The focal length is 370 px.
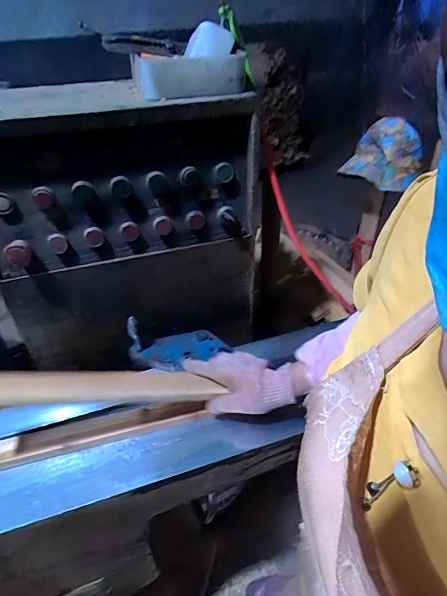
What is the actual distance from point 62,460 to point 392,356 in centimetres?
53.4

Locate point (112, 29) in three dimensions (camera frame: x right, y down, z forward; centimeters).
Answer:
(-14.0, -33.8, 46.3)

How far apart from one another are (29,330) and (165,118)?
0.42 m

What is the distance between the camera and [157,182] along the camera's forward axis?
0.57 m

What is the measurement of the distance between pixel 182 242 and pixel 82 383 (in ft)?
0.90

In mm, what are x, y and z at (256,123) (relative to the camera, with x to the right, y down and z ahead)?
(50, -264, 558)

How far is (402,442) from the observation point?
0.758 feet

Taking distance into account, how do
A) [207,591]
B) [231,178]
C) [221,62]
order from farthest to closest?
[207,591] > [231,178] > [221,62]

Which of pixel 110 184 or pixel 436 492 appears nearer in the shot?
pixel 436 492

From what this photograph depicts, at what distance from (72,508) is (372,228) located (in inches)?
44.01

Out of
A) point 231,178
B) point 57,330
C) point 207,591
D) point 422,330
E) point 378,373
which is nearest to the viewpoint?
point 422,330

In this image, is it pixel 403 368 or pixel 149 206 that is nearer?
pixel 403 368

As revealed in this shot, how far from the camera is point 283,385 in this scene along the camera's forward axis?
22.33 inches

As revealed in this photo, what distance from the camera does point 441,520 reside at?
197 millimetres

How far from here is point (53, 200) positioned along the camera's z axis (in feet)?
1.77

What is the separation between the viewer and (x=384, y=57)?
3.047 feet

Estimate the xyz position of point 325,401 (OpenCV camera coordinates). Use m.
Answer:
(0.085, 0.086, 0.306)

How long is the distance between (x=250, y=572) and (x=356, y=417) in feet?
3.61

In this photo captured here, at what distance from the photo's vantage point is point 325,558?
0.831ft

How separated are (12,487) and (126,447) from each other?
6.71 inches

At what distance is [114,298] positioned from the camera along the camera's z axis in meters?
0.67

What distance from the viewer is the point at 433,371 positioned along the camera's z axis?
0.714 ft

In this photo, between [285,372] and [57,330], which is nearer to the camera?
[285,372]
